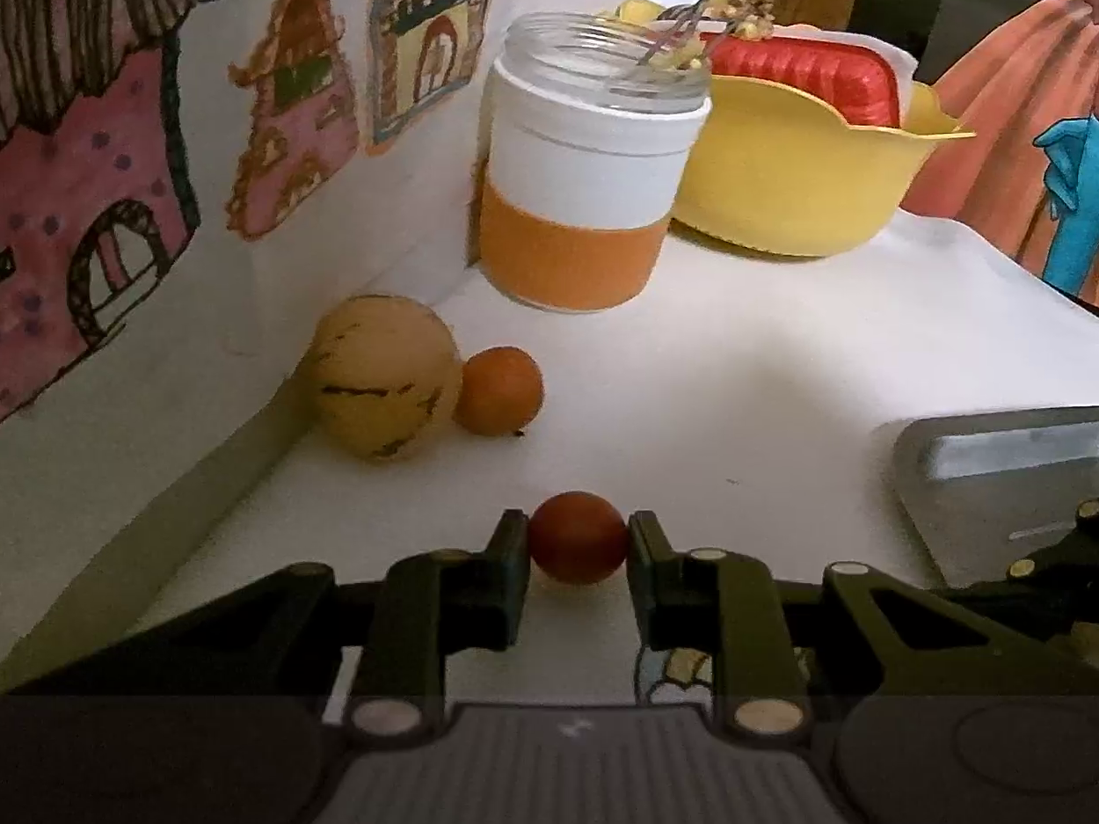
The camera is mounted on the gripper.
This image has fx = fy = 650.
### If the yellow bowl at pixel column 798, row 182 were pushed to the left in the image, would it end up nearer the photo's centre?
Yes.

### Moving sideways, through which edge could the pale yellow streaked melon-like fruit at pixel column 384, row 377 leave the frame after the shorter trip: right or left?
Left.

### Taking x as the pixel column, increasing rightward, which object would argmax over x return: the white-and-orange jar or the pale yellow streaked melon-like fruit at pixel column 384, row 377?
The white-and-orange jar.

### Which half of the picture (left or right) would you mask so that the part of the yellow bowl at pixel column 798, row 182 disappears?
Right.

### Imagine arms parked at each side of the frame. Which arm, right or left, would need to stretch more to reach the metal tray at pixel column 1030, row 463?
Left.

